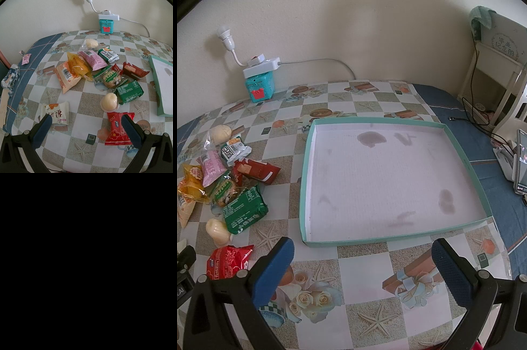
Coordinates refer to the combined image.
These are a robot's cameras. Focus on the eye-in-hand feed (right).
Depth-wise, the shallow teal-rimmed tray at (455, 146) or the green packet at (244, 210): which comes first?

The green packet.

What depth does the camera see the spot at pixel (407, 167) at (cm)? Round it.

27 cm.

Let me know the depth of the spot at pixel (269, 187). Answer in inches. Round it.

10 in.

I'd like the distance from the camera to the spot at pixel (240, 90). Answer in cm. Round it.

42 cm.

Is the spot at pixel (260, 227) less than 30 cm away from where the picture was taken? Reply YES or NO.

YES.

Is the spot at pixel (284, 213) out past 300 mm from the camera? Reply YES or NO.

NO.

